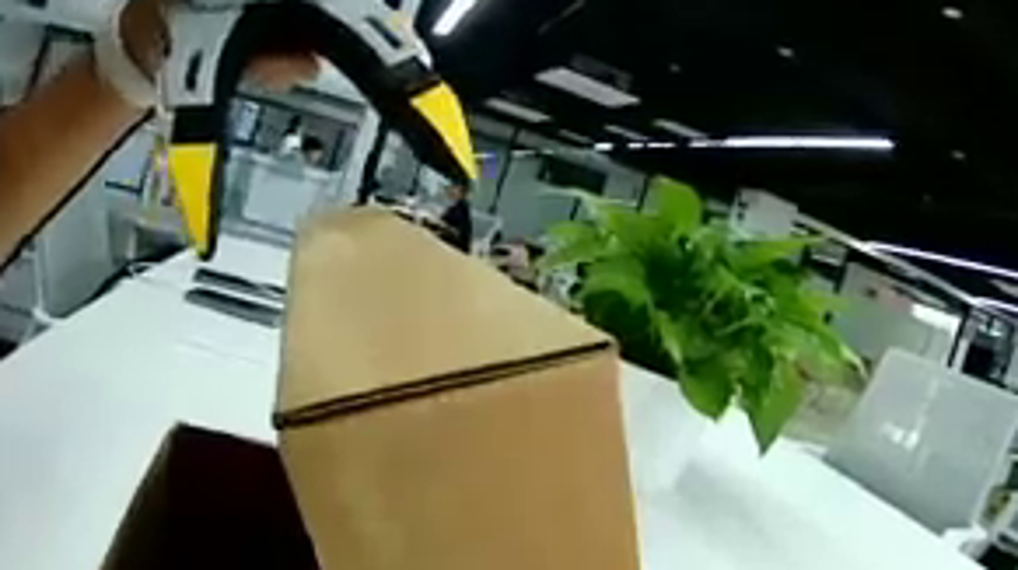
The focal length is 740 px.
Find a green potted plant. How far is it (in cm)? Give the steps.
Position in the image: (701, 302)
Endpoints: (618, 204), (806, 392)
Apparent span = √((806 − 618)² + (392 − 204)²) = 266 px
Actual span ≈ 28.3 cm
Depth = focal length × actual span / apparent span = 740 × 28.3 / 266 = 78.7 cm
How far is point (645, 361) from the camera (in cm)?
76.7
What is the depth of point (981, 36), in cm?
285.2
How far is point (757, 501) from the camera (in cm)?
87.5
